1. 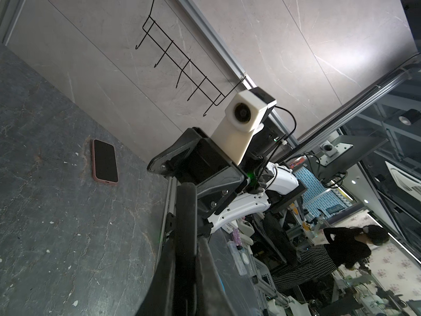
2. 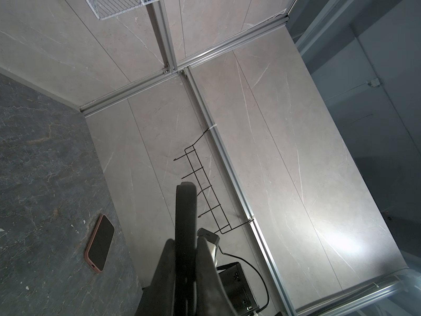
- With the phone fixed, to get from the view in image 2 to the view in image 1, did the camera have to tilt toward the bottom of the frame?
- yes
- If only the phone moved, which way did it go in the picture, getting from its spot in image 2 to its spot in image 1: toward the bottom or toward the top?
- toward the top
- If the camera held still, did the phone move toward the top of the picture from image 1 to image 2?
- no
